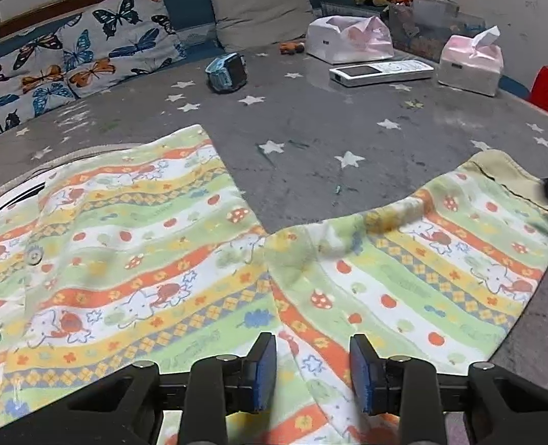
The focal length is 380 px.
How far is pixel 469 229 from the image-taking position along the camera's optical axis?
23.5 cm

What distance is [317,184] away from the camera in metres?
0.284

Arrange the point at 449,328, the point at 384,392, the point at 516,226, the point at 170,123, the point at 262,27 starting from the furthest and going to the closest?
1. the point at 262,27
2. the point at 170,123
3. the point at 516,226
4. the point at 449,328
5. the point at 384,392

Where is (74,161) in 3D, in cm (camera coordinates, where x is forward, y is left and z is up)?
(35.0, 20.7, 6.6)

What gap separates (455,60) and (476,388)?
1.618 feet

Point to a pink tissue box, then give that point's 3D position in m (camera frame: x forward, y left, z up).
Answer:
(470, 60), at (0.433, -0.259, 0.227)

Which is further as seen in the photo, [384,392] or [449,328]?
[449,328]

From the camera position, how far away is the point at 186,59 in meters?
1.757

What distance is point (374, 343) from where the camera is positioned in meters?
0.172

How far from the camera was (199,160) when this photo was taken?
309 millimetres

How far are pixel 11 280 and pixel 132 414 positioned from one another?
0.720 feet

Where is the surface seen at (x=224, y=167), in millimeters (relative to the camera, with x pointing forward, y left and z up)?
(296, 39, 44)

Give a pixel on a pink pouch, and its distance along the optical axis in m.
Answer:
[349,38], 0.517 m

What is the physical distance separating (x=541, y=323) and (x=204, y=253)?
208 mm

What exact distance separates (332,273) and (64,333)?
0.157m

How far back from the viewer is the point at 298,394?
0.150m

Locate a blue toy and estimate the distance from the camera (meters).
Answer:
(226, 72), 0.428 meters

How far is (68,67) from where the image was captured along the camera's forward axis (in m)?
1.487

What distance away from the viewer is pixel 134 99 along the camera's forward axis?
0.461 metres

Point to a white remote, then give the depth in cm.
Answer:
(380, 72), 45.9 cm

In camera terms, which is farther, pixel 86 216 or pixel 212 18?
pixel 212 18
